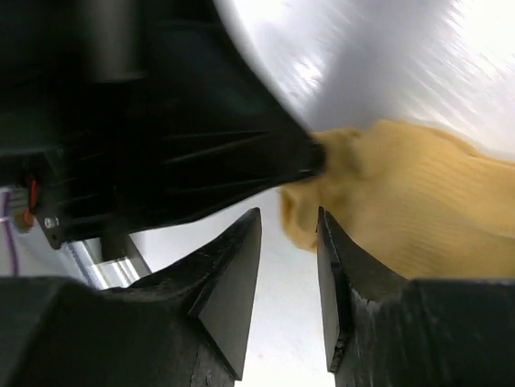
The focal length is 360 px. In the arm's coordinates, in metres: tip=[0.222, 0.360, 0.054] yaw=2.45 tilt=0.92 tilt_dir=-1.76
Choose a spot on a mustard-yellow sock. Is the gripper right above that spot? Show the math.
Mustard-yellow sock: pixel (436, 208)
Going straight down, the gripper lands at: (320, 207)
Error right in the picture ≈ 0.052 m
Error up in the picture ≈ 0.005 m
Picture right, in the arm's axes = (cos(yaw), sin(yaw)) = (cos(2.45), sin(2.45)) = (-0.770, 0.638)
Picture up, in the arm's axes = (-sin(yaw), cos(yaw)) = (-0.638, -0.770)
Move = error right × picture right + error up × picture up = 0.052 × (-0.770, 0.638) + 0.005 × (-0.638, -0.770) = (-0.043, 0.029) m
Target = tip + move = (0.222, 0.360) + (-0.043, 0.029) = (0.179, 0.389) m
Distance to move = √((-0.043)² + 0.029²) = 0.052 m
Lined up (within 0.02 m)? 0.052 ≥ 0.02, so no
